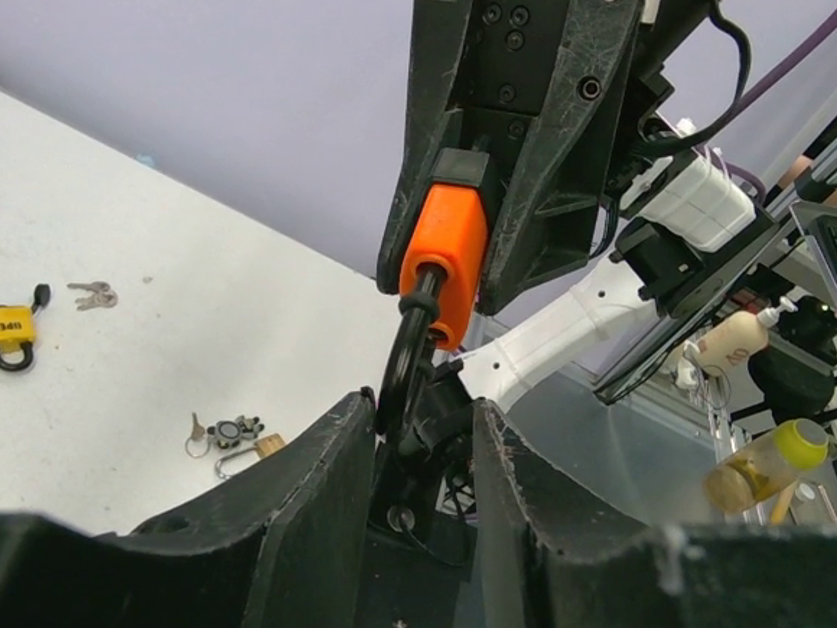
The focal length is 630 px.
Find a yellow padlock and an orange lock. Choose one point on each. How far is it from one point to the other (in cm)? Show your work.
Yellow padlock: at (2, 325), depth ~ 57.9 cm
Orange lock: at (448, 243), depth ~ 15.9 cm
Gap in the image plane ~ 41.4 cm
Depth gap = 57.9 - 15.9 = 42.0 cm
Total distance = sqrt(gap in the image plane**2 + depth gap**2) = sqrt(41.4**2 + 42.0**2) = 59.0 cm
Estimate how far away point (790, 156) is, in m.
0.72
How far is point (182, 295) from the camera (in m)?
0.72
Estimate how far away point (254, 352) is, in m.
0.71
